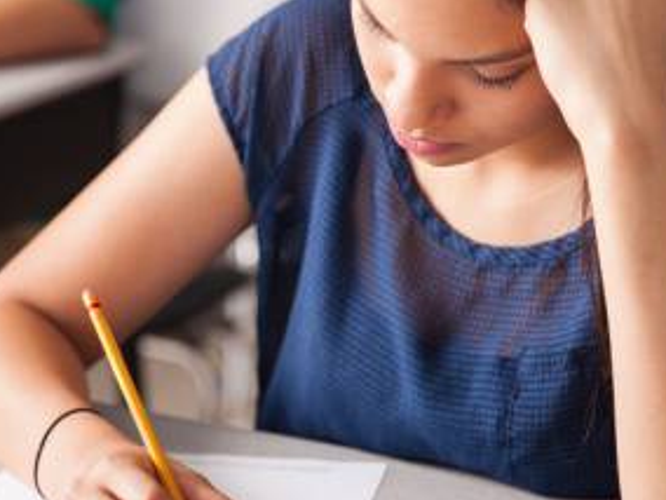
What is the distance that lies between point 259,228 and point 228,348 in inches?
67.5

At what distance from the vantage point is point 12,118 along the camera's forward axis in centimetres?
236

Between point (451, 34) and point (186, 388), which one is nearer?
point (451, 34)

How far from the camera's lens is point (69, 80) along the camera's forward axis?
7.91 feet

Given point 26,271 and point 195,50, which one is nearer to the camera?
point 26,271

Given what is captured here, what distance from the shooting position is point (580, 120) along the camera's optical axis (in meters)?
1.22

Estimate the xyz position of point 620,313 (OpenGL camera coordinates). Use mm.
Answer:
(162, -36, -1215)

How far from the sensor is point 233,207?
155 centimetres

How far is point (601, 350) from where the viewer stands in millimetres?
1381

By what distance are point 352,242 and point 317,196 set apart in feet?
0.14

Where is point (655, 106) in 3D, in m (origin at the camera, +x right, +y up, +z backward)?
(0.18, 0.08, -1.22)

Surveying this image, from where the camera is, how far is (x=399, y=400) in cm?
147

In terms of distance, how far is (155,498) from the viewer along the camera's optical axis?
1.20m

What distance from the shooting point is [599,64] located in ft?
3.99

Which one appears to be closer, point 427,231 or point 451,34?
point 451,34

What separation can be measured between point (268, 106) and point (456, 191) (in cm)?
16

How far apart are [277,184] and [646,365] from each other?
41 centimetres

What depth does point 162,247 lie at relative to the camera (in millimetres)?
1531

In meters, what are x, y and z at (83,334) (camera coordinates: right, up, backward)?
(-0.18, -0.06, -1.52)

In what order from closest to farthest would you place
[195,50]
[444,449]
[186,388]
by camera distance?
[444,449], [195,50], [186,388]

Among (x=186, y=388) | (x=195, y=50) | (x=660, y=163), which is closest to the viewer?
(x=660, y=163)

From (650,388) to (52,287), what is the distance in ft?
1.61

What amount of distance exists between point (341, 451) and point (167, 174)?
25 centimetres
